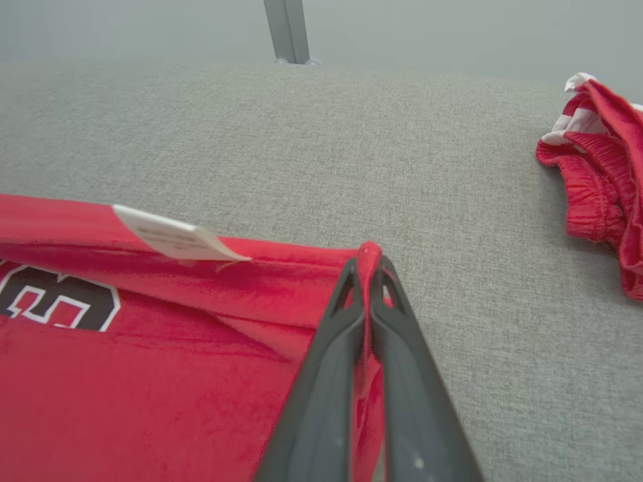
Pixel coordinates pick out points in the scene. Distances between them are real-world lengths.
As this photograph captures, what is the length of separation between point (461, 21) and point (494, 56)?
0.272ft

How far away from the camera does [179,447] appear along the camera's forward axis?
136 millimetres

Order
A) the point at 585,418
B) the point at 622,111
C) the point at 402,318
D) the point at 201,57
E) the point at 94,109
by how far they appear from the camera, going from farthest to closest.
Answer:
the point at 201,57, the point at 94,109, the point at 622,111, the point at 585,418, the point at 402,318

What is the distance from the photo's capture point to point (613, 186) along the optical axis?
15.1 cm

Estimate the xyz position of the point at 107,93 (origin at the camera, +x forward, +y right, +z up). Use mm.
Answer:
(337, -208, 144)

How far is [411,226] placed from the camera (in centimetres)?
19.1

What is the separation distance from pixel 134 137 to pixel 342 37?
18.55 inches

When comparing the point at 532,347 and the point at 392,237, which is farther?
the point at 392,237

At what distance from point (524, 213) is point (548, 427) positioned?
0.117 metres

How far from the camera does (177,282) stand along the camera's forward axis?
0.172 metres

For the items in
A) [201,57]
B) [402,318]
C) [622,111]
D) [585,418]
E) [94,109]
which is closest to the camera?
[402,318]

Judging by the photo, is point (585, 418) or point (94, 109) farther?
point (94, 109)

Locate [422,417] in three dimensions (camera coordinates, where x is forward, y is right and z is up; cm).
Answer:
(5.5, 1.8, -3.1)

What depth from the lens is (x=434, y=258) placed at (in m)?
0.177

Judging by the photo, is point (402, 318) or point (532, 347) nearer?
point (402, 318)

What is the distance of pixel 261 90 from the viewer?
311mm

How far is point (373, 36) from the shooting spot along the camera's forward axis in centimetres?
57.8

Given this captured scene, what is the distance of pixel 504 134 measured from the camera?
0.239 m

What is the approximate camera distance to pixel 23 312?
0.185 metres

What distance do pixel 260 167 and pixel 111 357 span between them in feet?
0.463

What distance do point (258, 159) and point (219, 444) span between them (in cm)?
17.6

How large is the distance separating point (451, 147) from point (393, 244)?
0.330 ft

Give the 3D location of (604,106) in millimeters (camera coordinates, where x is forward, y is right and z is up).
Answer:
(161, 154, 74)
